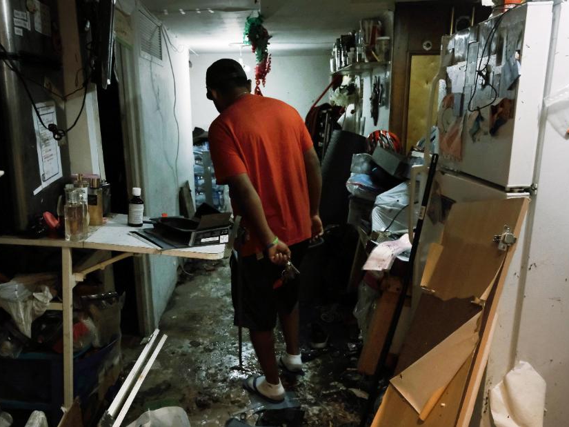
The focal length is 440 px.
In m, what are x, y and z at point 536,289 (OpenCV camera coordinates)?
(0.81, 0.24, 1.45)

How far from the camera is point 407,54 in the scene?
318 cm

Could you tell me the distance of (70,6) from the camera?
1.90 meters

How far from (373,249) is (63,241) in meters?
1.43

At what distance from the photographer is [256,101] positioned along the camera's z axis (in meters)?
2.00

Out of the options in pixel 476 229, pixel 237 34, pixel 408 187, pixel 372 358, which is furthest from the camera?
pixel 237 34

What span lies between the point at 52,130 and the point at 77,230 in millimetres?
456

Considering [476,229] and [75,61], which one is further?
[75,61]

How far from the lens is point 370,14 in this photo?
11.2 ft

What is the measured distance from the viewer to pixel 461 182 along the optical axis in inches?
66.2

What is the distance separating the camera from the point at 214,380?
7.75ft

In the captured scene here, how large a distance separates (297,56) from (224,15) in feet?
9.66

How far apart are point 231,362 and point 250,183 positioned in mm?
1193

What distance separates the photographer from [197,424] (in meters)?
2.04

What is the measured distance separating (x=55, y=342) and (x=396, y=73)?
2747 millimetres

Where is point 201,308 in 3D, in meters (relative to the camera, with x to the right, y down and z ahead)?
(-0.61, 0.69, 3.22)

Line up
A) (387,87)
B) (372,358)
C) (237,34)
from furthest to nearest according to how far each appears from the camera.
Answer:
(237,34), (387,87), (372,358)

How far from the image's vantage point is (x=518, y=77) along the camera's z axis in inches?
51.5

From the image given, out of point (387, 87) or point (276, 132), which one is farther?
point (387, 87)

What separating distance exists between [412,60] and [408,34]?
0.58 ft

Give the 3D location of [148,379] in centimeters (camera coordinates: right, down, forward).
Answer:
(-73, 89, 237)

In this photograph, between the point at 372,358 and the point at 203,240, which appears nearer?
the point at 203,240

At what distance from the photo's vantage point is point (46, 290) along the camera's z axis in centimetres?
169
